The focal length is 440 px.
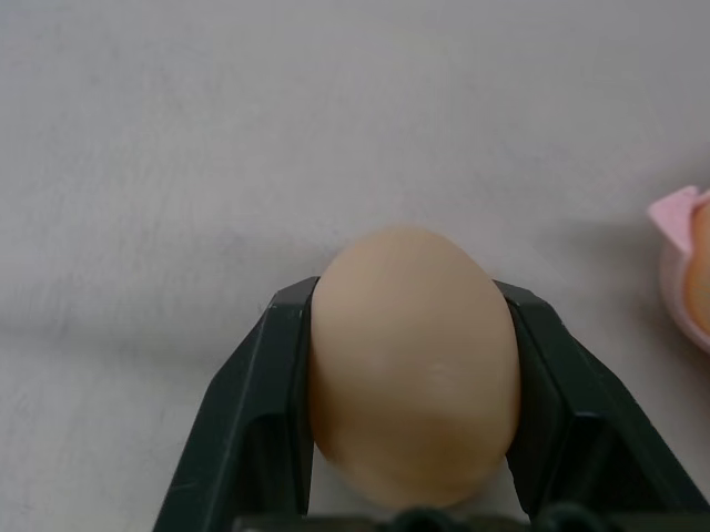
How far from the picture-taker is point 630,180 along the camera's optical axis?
0.121 meters

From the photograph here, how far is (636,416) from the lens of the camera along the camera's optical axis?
61 mm

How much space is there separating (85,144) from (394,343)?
0.355 ft

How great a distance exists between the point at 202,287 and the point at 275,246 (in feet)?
0.066

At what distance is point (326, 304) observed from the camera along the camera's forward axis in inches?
3.01

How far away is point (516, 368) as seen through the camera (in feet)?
0.232

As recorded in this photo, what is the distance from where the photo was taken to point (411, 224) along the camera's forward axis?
0.372ft

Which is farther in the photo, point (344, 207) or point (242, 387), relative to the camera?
point (344, 207)

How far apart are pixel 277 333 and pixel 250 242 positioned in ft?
0.142

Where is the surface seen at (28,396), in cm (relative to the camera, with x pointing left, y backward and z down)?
(7.1, -9.4, 2.8)

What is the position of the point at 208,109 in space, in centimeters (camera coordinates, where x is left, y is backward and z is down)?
(4.3, -12.7, -4.7)

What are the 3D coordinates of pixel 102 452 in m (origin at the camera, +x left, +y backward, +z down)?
(0.053, -0.090, 0.038)

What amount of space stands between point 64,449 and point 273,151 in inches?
3.40

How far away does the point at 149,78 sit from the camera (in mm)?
131

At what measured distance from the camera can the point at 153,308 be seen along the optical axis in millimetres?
103

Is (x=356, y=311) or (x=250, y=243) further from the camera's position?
(x=250, y=243)

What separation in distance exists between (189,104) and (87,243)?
0.050 m

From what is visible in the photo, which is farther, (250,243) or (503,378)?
(250,243)

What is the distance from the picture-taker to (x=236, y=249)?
11.0 centimetres

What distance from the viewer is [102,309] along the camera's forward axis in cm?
10.2
